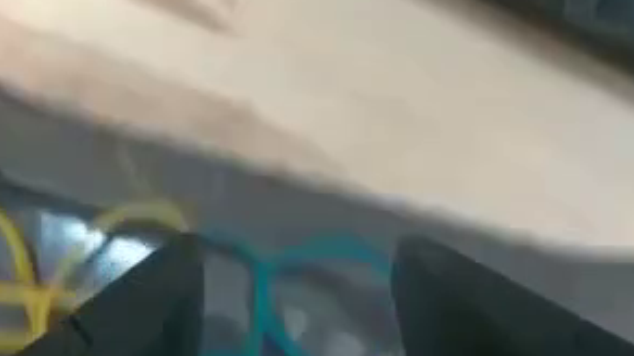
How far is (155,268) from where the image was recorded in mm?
90

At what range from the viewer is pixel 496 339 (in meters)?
0.077

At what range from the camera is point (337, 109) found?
20.2cm

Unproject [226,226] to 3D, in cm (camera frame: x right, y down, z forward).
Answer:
(-2.4, 1.3, 18.8)

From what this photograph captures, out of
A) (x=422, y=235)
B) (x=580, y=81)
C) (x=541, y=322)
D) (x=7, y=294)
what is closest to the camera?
(x=541, y=322)

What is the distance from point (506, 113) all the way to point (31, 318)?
14.2cm

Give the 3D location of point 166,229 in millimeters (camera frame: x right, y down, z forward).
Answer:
(-40, 13, 185)

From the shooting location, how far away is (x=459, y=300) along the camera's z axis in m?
0.086

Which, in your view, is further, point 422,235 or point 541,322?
point 422,235

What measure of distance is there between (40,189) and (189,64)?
0.054 m

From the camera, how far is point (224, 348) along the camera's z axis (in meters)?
0.180

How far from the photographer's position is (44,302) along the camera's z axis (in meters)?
0.174

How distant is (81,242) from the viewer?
180 mm

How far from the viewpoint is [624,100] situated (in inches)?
8.60

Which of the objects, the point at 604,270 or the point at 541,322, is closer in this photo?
the point at 541,322

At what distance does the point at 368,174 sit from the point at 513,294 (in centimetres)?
11.3

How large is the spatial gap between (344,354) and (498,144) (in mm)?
74

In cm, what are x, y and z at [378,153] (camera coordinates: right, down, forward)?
(1.7, -0.7, 20.1)

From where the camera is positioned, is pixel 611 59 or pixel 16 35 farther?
pixel 611 59

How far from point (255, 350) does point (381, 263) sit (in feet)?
0.133

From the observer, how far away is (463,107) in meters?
0.209

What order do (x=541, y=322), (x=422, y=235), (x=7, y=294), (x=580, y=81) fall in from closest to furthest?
1. (x=541, y=322)
2. (x=7, y=294)
3. (x=422, y=235)
4. (x=580, y=81)

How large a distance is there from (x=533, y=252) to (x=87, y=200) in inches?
4.78
